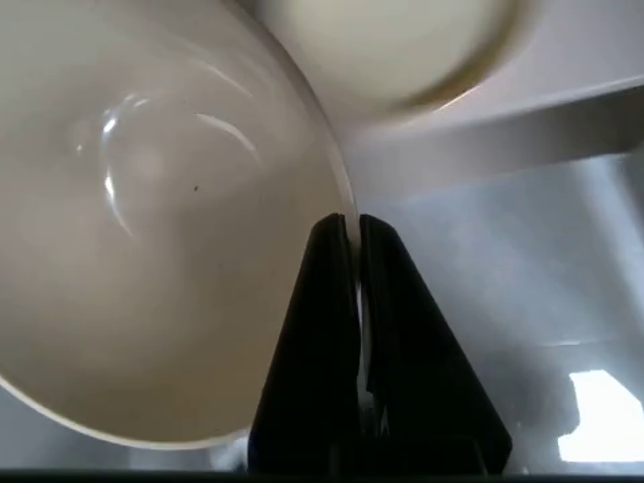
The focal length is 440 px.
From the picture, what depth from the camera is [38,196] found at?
172 millimetres

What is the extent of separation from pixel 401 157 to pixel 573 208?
299 millimetres

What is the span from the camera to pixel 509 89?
233mm

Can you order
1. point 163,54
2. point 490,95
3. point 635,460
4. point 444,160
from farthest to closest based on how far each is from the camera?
point 635,460, point 444,160, point 490,95, point 163,54

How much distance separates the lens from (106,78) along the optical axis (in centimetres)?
16.1

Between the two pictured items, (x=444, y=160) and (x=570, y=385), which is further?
(x=570, y=385)

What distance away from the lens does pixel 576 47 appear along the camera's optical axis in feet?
0.728

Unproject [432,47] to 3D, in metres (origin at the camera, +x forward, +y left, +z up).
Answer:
(0.243, -0.061, 0.108)

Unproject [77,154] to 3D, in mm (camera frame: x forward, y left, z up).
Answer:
(174, 98, 35)

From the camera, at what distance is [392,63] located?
250 millimetres

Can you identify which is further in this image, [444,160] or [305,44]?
[444,160]

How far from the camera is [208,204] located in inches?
6.85

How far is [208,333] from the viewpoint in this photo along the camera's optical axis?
0.559 feet

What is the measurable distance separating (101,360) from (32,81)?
0.105m

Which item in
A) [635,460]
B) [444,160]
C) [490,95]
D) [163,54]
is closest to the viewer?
[163,54]

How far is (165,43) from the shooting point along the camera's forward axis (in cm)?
15.0

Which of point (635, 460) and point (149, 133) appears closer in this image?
point (149, 133)

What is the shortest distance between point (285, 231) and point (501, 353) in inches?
23.68

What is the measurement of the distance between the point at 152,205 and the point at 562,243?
23.75 inches

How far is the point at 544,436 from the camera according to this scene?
2.188ft

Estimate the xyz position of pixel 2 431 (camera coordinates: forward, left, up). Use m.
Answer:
(0.607, 0.446, -0.265)

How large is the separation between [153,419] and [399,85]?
209 millimetres

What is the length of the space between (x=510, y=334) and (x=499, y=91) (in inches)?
20.10
